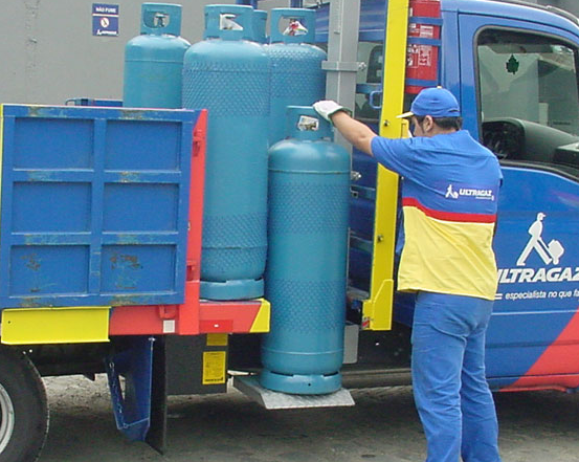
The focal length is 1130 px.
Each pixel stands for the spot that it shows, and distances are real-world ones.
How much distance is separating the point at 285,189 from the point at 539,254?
142cm

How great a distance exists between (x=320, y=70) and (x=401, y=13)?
1.84 feet

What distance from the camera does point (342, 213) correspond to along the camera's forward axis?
5.40 m

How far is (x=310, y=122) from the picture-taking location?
530cm

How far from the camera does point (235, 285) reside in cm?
521

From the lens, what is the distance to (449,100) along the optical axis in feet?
16.6

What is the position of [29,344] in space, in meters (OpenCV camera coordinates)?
(-1.16, 0.51, 5.08)

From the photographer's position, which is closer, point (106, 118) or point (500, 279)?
point (106, 118)

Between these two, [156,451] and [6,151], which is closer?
[6,151]

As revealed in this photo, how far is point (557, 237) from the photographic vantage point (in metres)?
5.79

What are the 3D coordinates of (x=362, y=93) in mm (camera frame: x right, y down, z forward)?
(372, -696, 5738)

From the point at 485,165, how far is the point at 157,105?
5.23 ft

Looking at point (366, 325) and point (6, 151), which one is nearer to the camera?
point (6, 151)

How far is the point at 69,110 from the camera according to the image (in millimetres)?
4692

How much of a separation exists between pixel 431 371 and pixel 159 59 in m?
1.96

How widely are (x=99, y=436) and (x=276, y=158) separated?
196cm

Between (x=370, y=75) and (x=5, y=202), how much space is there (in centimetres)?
210

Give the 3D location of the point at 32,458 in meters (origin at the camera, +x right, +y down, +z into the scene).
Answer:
(-1.15, 1.02, 5.08)

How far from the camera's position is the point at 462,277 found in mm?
5007

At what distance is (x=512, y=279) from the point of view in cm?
574

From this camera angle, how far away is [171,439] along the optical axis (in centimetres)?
617
